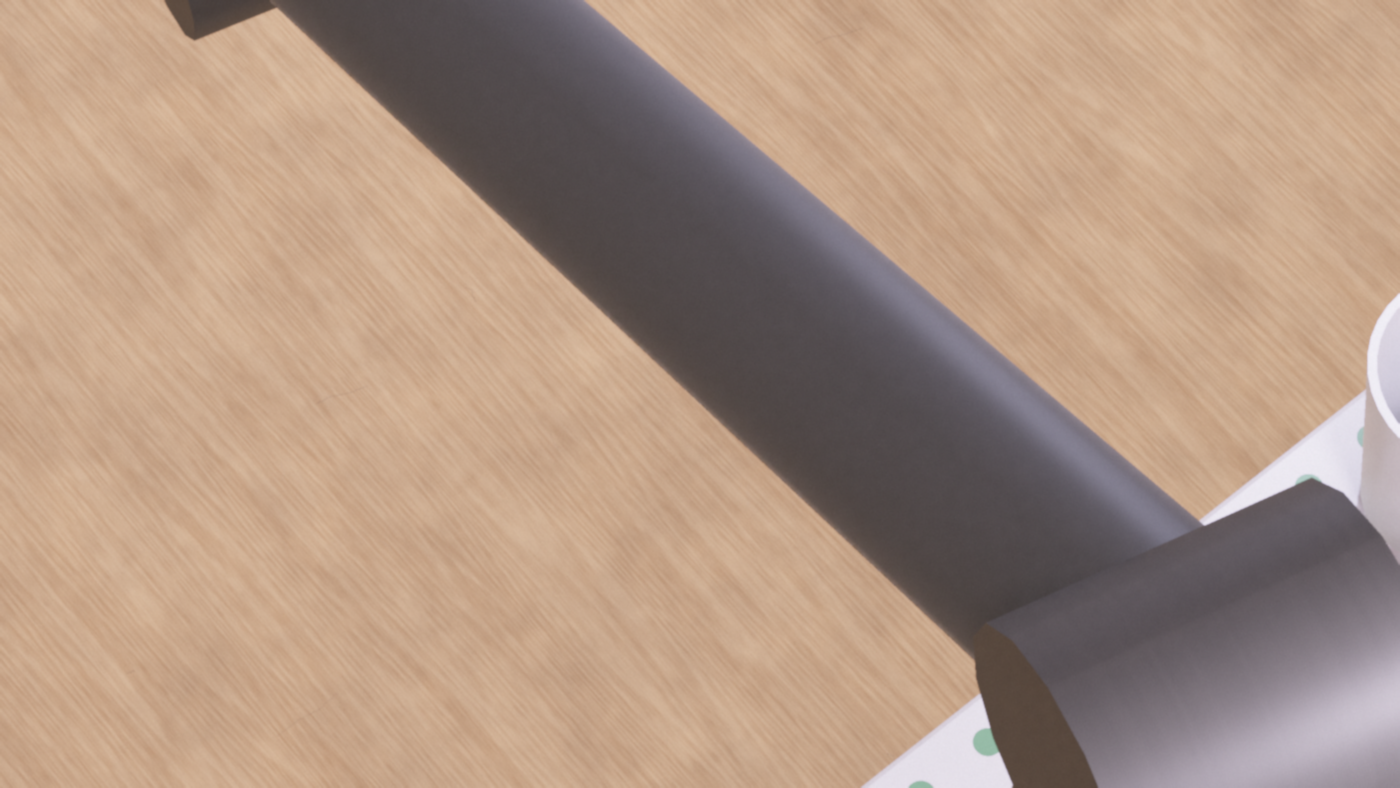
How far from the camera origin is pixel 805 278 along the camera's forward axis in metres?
1.00

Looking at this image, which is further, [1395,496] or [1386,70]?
[1386,70]

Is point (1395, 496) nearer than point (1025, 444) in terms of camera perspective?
No

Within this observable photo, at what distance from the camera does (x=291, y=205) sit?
2.55m

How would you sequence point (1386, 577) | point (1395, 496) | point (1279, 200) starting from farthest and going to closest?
1. point (1279, 200)
2. point (1395, 496)
3. point (1386, 577)

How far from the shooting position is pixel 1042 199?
2558 mm

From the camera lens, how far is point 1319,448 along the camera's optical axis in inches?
58.51

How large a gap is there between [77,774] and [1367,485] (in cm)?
111.7

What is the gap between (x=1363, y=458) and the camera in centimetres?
144.9

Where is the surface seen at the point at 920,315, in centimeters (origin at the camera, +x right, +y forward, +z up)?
(5.1, 99.0, 1.8)

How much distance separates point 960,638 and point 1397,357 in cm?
51.7

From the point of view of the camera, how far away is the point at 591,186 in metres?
1.05

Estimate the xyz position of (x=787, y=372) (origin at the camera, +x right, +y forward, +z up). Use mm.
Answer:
(20, 990, 5)

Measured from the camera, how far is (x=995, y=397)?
0.96 meters

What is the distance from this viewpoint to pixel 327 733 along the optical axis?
7.901ft

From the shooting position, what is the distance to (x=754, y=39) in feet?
8.54

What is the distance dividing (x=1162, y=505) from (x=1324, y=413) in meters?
1.58

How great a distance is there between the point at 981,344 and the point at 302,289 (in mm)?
1570

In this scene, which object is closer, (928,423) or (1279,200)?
(928,423)

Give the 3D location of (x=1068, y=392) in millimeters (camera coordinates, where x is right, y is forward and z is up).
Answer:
(214, 2503, 1)

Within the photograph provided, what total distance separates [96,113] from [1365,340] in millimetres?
764

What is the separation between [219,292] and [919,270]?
0.41 m

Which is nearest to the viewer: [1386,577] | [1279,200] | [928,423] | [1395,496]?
[1386,577]
